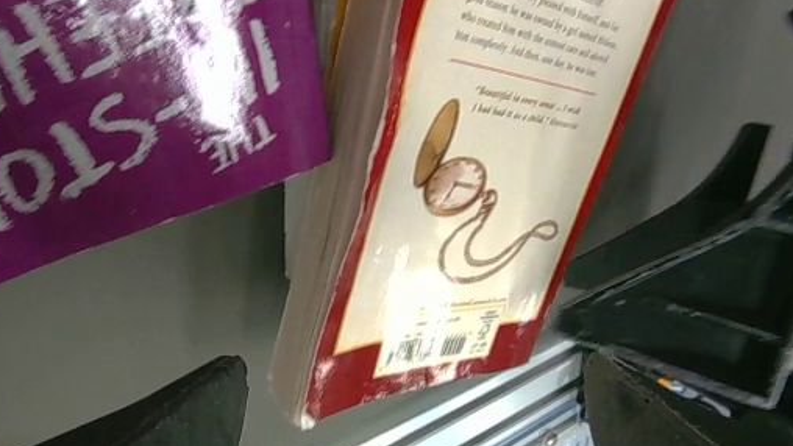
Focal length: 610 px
If this photo were printed on thin paper and viewed through the back against a light, would the red book at (511, 66) appear to the left or right of the purple Treehouse book at (111, 77)?
=> left
Would a small pan to the left move the purple Treehouse book at (111, 77) closer to the edge of the picture?
=> no
